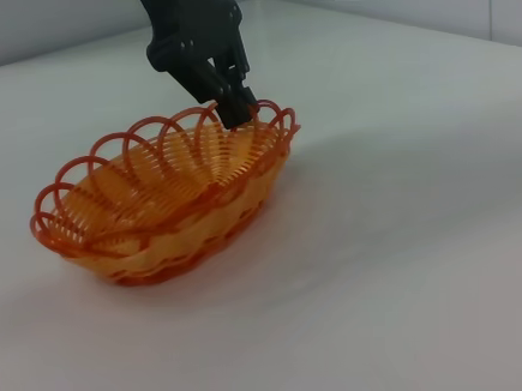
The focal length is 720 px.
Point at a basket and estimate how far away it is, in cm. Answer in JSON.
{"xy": [154, 210], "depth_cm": 42.6}
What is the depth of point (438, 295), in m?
0.329
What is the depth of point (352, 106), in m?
0.567
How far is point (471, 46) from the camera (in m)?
0.663
